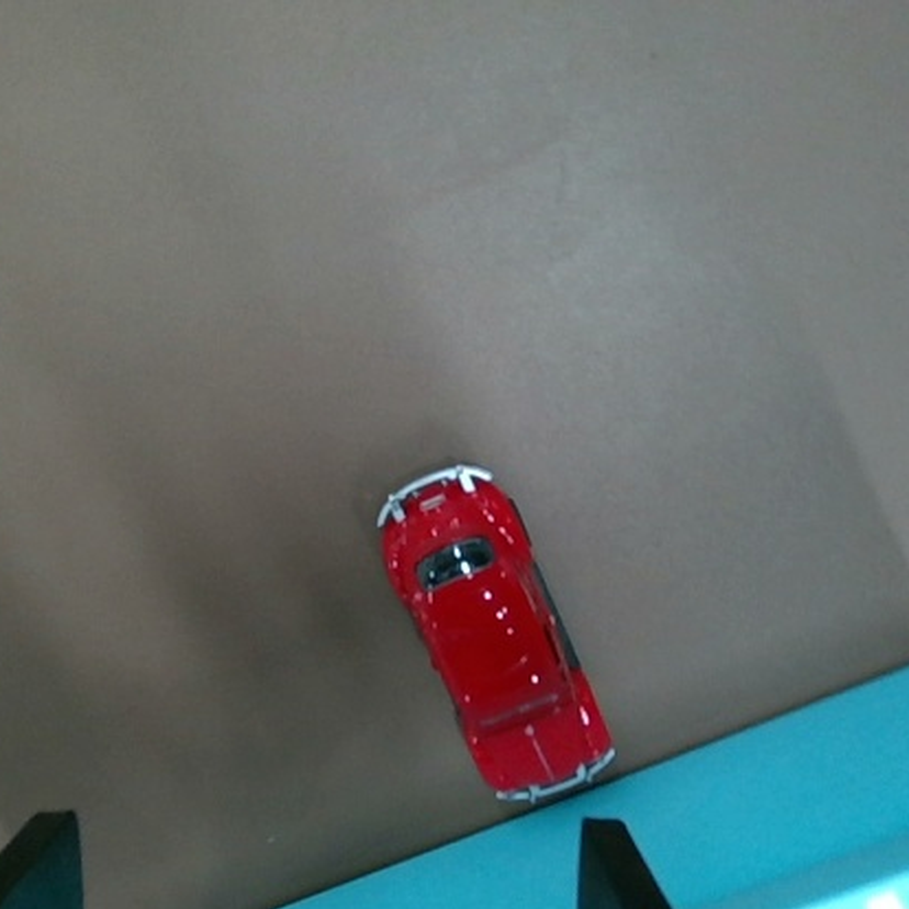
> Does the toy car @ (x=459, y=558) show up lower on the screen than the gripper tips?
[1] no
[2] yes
[1] no
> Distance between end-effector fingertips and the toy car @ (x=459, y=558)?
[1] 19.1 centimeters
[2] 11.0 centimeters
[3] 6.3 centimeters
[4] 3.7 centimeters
[2] 11.0 centimeters
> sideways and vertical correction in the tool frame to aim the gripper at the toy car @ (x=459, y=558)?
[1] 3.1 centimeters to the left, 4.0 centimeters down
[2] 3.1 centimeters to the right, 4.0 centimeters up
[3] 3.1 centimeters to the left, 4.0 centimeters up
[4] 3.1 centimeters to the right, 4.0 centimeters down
[2] 3.1 centimeters to the right, 4.0 centimeters up
